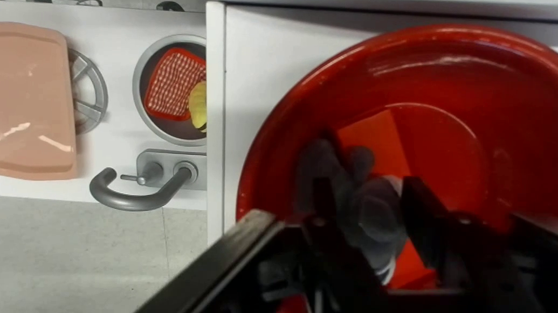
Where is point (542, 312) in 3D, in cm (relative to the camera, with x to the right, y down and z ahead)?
(5.2, 3.1, 7.5)

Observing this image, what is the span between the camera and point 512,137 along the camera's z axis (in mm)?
180

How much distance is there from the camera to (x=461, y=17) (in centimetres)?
18.8

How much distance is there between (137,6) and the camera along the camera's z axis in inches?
39.66

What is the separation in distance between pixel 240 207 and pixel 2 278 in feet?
4.671

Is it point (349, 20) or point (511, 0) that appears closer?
point (511, 0)

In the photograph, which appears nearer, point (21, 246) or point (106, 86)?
point (106, 86)

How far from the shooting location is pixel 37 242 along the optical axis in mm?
1219

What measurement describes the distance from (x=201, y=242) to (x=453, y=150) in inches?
40.99

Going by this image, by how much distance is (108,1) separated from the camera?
1.018 meters

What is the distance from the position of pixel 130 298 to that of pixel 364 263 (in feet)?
4.278

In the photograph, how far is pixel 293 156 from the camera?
186 mm

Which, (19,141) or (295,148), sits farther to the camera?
(19,141)

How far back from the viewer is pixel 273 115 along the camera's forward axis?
158 mm

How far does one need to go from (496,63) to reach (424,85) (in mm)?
35

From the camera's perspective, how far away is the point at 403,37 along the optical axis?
144 mm

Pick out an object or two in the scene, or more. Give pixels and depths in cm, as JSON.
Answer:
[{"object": "small sink", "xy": [142, 95], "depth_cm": 59.5}, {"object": "pink tray", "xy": [21, 103], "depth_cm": 59.9}, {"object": "grey faucet", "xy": [135, 198], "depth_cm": 48.0}, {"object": "grey doll", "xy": [380, 214], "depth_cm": 15.9}]

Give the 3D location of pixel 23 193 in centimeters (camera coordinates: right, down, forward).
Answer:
(-40.6, 6.0, 65.6)
